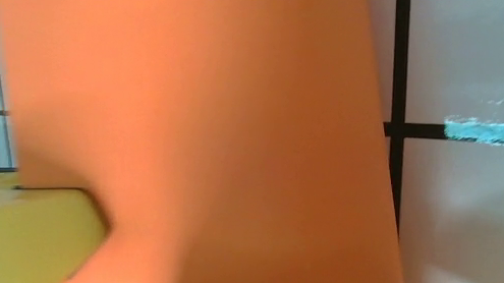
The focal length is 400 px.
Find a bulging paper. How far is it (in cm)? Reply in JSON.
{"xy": [204, 111], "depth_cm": 9.3}
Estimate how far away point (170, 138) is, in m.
0.096
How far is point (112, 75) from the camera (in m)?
0.097
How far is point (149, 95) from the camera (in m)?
0.095
